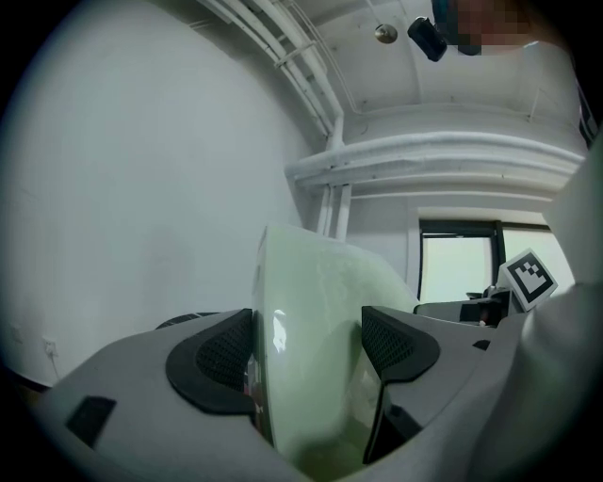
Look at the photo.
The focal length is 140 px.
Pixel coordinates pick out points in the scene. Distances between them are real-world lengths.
the spot at (195, 198) / the spot at (230, 285) distance: 23.2 inches
farther from lens, the spot at (179, 220) or the spot at (227, 121): the spot at (227, 121)
the spot at (300, 107) depth value: 53.1 inches
Euclidean distance the spot at (432, 289) to the spot at (227, 121): 83.7 inches
